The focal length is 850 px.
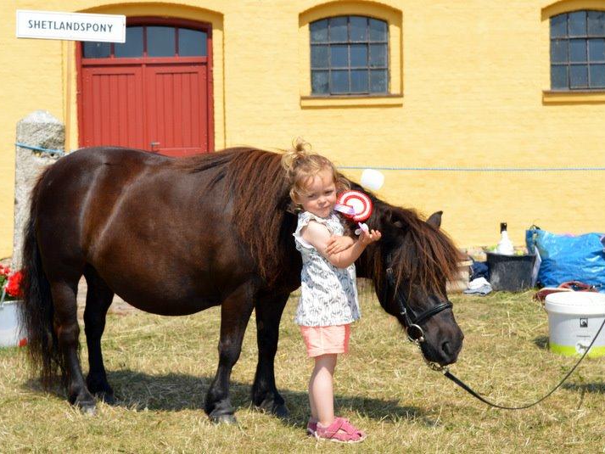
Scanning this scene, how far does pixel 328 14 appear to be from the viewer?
11.6m

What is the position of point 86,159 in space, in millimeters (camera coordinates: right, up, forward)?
(-1266, 397, 4947)

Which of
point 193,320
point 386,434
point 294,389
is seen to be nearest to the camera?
point 386,434

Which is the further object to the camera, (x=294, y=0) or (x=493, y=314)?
(x=294, y=0)

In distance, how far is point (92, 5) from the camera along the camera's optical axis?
11.4 metres

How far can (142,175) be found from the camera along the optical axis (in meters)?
4.79

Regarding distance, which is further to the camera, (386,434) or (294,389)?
(294,389)

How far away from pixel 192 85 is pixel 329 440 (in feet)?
27.3

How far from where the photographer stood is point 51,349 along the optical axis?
16.7ft

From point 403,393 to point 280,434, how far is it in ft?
3.50

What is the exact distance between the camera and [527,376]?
18.2 feet

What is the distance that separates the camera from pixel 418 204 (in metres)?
11.6

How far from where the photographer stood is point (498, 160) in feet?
38.2

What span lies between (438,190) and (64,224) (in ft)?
24.8

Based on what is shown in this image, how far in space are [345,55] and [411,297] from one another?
809cm

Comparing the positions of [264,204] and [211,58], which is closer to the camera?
[264,204]

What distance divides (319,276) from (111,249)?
50.7 inches

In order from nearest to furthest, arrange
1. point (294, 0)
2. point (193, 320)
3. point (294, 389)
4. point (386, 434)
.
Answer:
point (386, 434) < point (294, 389) < point (193, 320) < point (294, 0)

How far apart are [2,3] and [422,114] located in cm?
585

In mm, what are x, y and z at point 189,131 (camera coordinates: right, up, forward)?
(-1572, 1336, 11776)

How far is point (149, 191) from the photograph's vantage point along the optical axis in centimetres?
470

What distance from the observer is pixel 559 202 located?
458 inches

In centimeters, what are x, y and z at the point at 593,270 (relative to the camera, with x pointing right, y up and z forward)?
(298, -44, 865)
